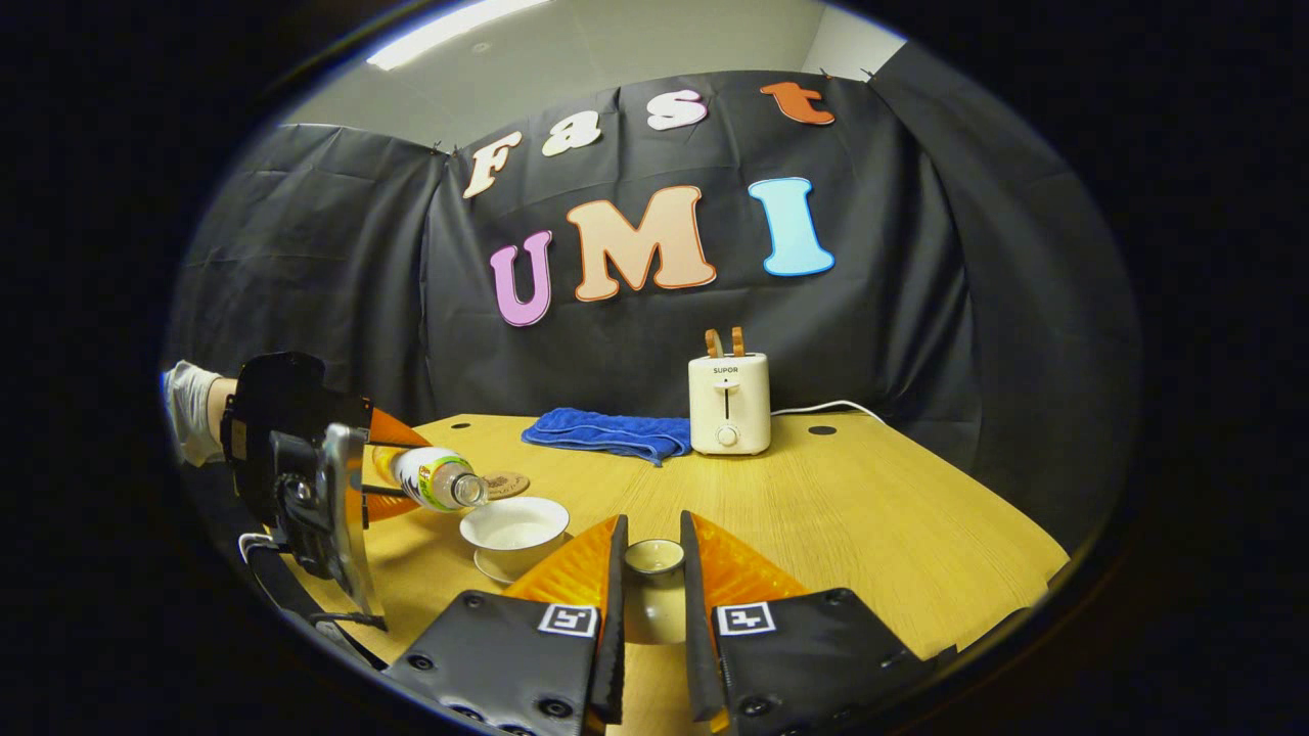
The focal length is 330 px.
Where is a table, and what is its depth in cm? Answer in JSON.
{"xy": [869, 511], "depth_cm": 26.3}
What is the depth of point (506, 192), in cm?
99.6
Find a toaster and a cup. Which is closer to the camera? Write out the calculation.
Toaster: pixel (728, 405), depth ≈ 48.6 cm
Cup: pixel (514, 530), depth ≈ 21.9 cm
Depths: 21.9 < 48.6
Answer: cup
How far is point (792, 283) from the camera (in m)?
0.700
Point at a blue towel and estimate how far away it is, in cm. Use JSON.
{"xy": [608, 433], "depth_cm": 59.2}
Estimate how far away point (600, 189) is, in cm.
85.8
